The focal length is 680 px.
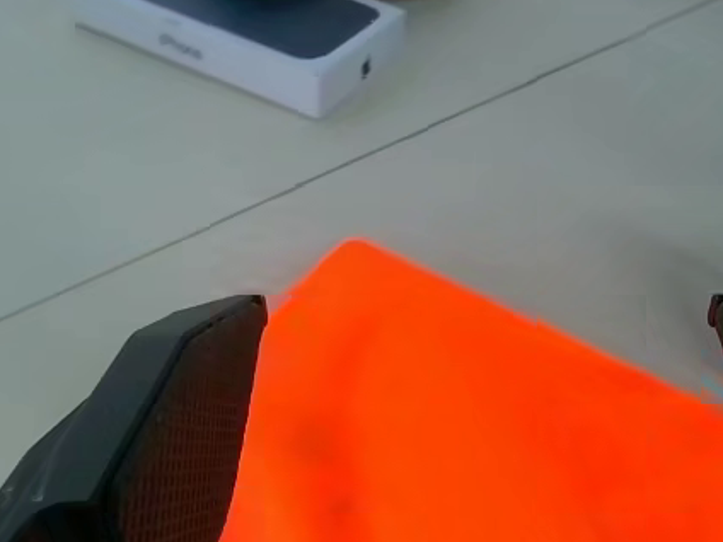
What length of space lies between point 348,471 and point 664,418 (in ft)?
0.368

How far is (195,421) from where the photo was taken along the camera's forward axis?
0.076m

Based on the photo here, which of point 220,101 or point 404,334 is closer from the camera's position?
point 404,334

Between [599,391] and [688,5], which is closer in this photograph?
[599,391]

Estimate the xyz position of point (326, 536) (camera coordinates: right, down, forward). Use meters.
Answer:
(-0.010, 0.078, 0.200)

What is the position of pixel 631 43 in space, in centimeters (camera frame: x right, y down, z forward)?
(17.6, -14.9, 42.3)

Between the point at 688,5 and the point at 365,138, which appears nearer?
the point at 365,138

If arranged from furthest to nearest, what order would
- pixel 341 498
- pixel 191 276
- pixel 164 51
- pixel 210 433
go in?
pixel 164 51 > pixel 191 276 > pixel 341 498 > pixel 210 433

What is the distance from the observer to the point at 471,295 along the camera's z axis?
263 millimetres

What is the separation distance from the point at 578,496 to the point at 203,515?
0.163 meters

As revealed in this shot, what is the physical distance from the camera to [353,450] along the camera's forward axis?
0.721ft

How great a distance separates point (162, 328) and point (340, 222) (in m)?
0.219

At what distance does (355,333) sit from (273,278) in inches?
1.82

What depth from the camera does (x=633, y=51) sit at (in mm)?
416

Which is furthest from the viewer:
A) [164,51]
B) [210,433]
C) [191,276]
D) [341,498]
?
[164,51]

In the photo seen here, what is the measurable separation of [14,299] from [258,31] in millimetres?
182

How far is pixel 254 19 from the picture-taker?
0.368m

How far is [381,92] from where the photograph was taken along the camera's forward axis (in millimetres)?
373

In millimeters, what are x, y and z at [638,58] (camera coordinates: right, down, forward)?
(174, -135, 410)

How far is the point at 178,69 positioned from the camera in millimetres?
379

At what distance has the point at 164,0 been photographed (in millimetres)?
377

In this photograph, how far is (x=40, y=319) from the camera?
26.2 centimetres
